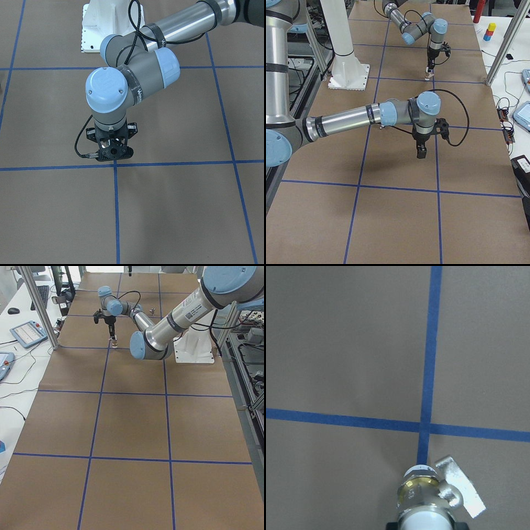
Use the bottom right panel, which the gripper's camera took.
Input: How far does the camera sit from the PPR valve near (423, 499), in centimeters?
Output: 16.6 centimeters
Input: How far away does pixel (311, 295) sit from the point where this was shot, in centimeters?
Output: 23.8 centimeters
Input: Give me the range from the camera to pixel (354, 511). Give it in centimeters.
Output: 25.5 centimeters
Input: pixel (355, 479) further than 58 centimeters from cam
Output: nope
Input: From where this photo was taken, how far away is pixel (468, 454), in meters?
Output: 0.242 meters
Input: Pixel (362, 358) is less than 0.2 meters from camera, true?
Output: nope
